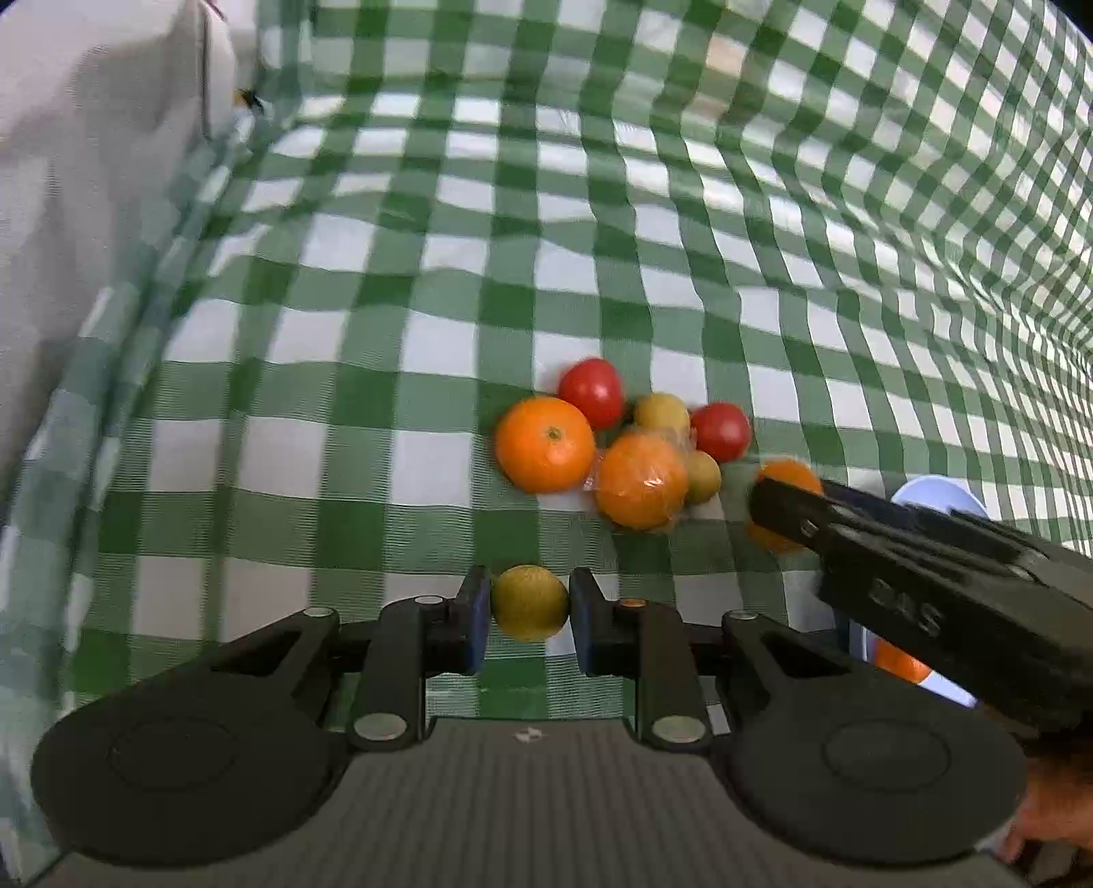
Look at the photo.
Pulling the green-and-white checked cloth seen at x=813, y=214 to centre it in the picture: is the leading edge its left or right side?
left

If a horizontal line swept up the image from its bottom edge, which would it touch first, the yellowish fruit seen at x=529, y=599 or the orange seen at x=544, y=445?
the yellowish fruit

